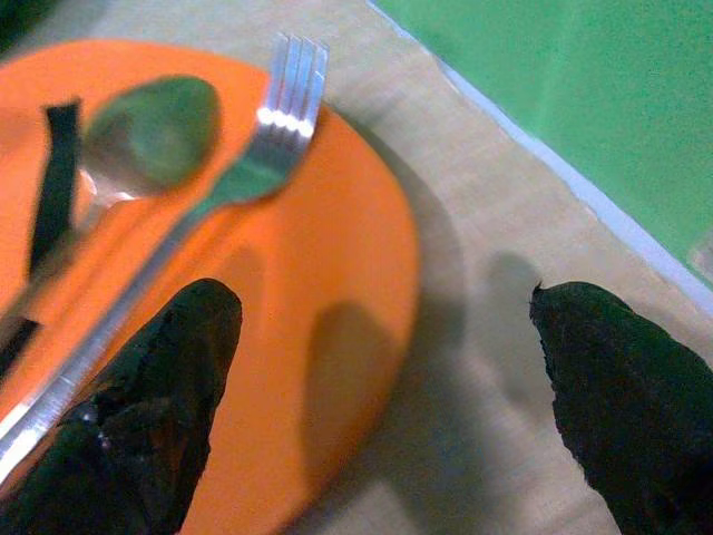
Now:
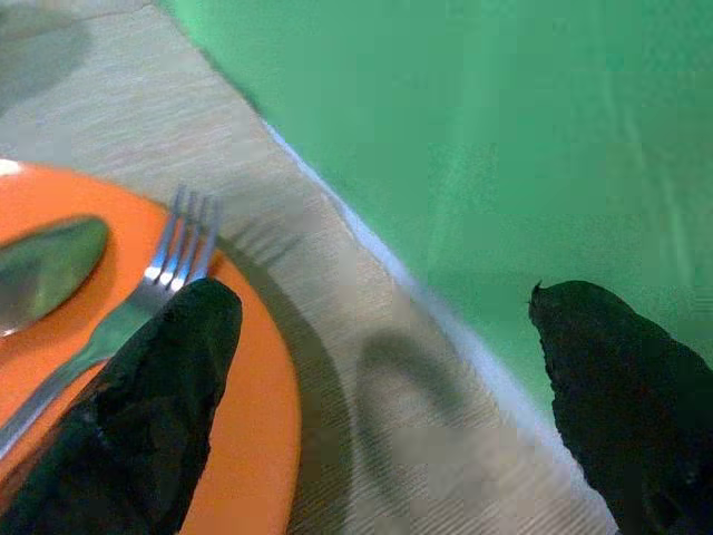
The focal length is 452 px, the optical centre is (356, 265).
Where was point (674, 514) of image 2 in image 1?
on the gripper
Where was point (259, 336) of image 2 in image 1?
[370, 178]
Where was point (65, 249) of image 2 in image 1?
[181, 110]
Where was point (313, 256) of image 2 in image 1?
[417, 112]
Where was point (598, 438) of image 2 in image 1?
on the gripper
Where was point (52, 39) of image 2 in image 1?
out of view
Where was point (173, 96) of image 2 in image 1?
out of view
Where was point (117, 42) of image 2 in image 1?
out of view
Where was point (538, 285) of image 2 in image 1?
on the gripper
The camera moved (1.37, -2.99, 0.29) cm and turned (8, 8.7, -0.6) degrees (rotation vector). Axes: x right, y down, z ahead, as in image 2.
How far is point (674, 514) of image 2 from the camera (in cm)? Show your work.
In image 1: it moves with the camera, so can't triangulate
Depth ~ 6.0 cm
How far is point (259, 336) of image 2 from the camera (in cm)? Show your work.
In image 1: (370, 178)
Lens distortion: small
With the camera's turn undone = (370, 178) rotated by (-8, -8.7, 0.6) degrees = (302, 242)
Shift in y = 242 - 336 = -94 px
Pixels from centre = 242 - 265 = -23 px
Depth = (focal length * move down - pixels from centre * move ahead) / shift = (452 * (-2.99) - (-23) * 0.29) / (-94) = (-1351.48 - (-6.67)) / (-94) = -1344.81 / (-94) = 14.3 cm
